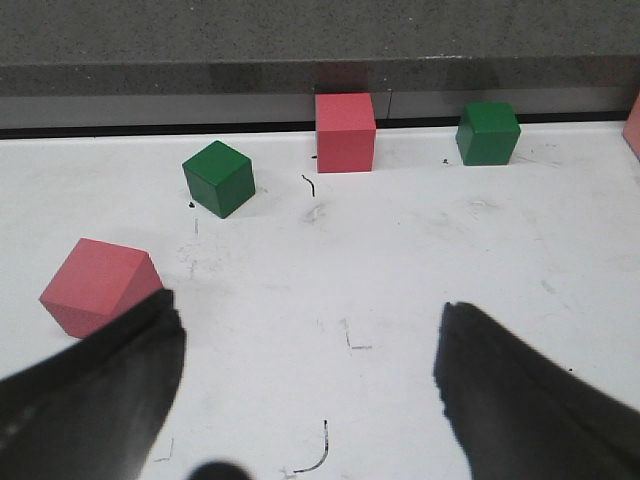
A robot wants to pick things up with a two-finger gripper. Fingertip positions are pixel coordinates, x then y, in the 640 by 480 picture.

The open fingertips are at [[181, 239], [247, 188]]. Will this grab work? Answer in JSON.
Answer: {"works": false, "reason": "finger_hits_object"}

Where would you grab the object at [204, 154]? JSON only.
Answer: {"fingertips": [[179, 182], [262, 183]]}

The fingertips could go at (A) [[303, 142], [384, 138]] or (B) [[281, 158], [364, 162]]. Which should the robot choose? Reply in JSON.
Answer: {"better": "A", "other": "slips"}

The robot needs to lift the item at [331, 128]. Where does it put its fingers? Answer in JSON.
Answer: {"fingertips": [[306, 135], [380, 132]]}

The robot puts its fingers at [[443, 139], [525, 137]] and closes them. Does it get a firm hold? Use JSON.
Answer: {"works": true}

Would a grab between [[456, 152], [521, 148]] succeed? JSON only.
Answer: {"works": true}

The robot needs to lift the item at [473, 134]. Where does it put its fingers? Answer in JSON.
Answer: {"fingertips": [[446, 141], [523, 138]]}

